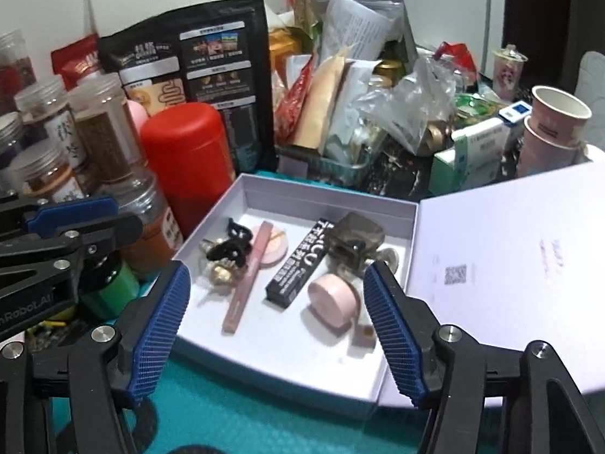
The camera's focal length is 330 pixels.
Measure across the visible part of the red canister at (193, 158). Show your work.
True span ≈ 12.8 cm
Opposite edges: (168, 108), (215, 202)
Apparent span = √((215 - 168)² + (202 - 108)²) = 105 px
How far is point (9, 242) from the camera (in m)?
0.11
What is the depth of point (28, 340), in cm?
27.8
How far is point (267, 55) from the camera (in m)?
0.42
